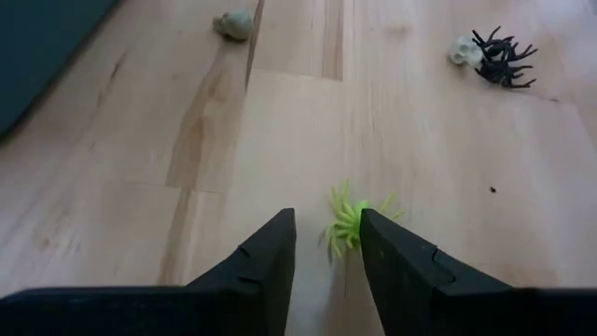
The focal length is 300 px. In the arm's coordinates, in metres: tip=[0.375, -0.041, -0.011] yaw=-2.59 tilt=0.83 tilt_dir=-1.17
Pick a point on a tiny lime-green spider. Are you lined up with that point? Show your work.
Tiny lime-green spider: at (347, 221)
Going straight down, the gripper lands at: (329, 223)
Gap right in the picture ≈ 0.006 m
Gap up in the picture ≈ 0.001 m
Picture right, in the arm's axes = (cos(yaw), sin(yaw)) = (cos(-2.59), sin(-2.59)) = (-0.852, -0.524)
Picture up, in the arm's axes = (-sin(yaw), cos(yaw)) = (0.524, -0.852)
Move = gap right * picture right + gap up * picture up = 0.006 * (-0.852, -0.524) + 0.001 * (0.524, -0.852) = (-0.005, -0.004) m
Target = tip + move = (0.375, -0.041) + (-0.005, -0.004) = (0.370, -0.045) m
Distance to move = sqrt((-0.005)^2 + (-0.004)^2) = 0.006 m
Lined up (within 0.02 m)? 0.006 < 0.02, so yes
